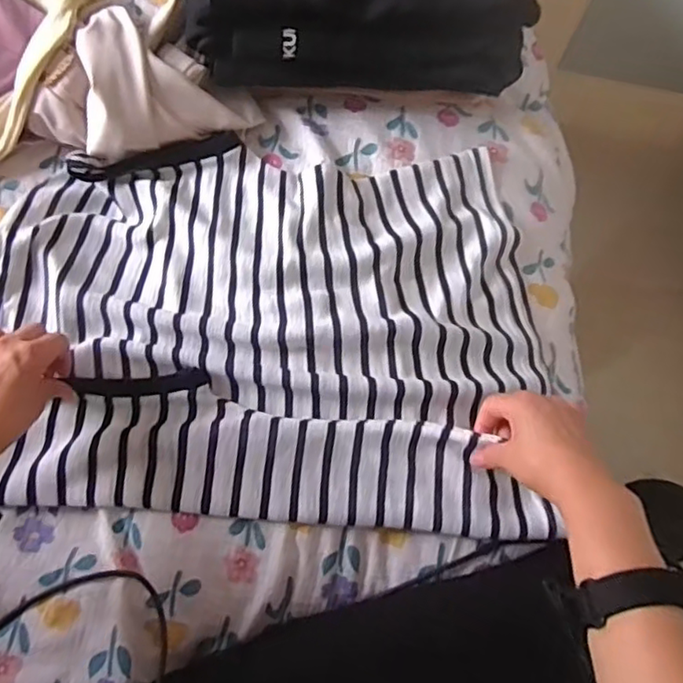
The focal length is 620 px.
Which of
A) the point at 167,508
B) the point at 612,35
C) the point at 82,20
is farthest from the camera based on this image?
the point at 612,35

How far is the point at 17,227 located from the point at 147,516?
0.311m

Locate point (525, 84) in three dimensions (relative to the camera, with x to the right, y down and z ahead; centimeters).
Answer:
(20.8, -29.4, 71.9)

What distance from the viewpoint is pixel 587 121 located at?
5.036ft

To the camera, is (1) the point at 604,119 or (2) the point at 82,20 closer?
(2) the point at 82,20

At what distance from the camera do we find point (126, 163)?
0.621 m

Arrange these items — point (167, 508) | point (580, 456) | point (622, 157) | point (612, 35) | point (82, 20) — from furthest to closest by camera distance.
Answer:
point (622, 157)
point (612, 35)
point (82, 20)
point (167, 508)
point (580, 456)

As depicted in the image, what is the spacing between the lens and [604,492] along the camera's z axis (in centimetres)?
45.0

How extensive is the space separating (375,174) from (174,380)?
0.983ft

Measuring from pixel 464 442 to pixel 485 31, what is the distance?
1.228 ft

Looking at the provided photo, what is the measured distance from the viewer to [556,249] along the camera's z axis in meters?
0.685

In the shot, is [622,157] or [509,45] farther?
[622,157]

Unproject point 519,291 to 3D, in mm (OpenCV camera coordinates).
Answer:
(176, -51, 640)

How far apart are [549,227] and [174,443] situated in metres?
0.451

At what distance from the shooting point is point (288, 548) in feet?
1.810

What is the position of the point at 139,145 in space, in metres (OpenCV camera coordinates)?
(-0.207, -0.201, 0.606)

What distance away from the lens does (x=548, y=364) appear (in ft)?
2.067

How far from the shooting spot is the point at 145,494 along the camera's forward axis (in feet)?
1.755

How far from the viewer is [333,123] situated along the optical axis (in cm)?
67.0

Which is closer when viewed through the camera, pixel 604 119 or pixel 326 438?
pixel 326 438

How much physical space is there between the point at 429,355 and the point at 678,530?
0.623m

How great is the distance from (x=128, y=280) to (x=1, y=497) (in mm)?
230

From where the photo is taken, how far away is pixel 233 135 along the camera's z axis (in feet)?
2.056
